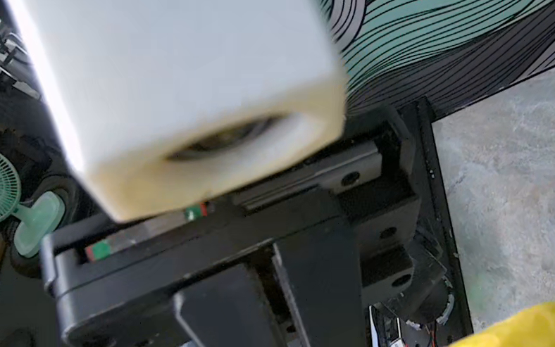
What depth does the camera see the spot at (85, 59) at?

5.4 centimetres

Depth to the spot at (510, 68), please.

67.3 centimetres

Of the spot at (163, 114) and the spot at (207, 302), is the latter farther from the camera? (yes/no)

Yes

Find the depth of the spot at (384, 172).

14.7 centimetres

